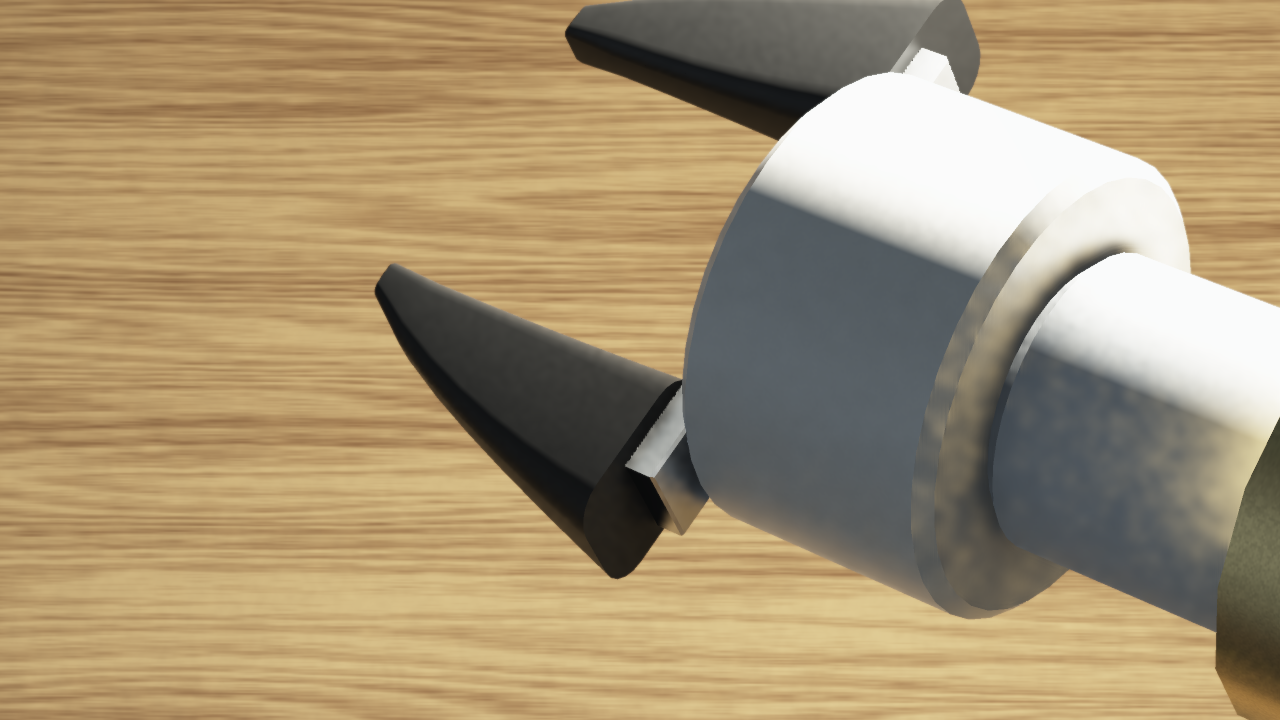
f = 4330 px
1. the spot at (646, 513) further than 170 centimeters from cam
(1) No
(2) Yes
(1)
2. Work out whether the spot at (917, 123) or the spot at (632, 351) is the more distant one.
(1) the spot at (917, 123)
(2) the spot at (632, 351)
(2)
3. Range to the spot at (1187, 43)?
(1) 125.9 centimeters
(2) 272.8 centimeters
(1)
4. Which sits closer to the camera, the spot at (443, 505) or the spot at (898, 534), in this frame?
(1) the spot at (443, 505)
(2) the spot at (898, 534)
(2)
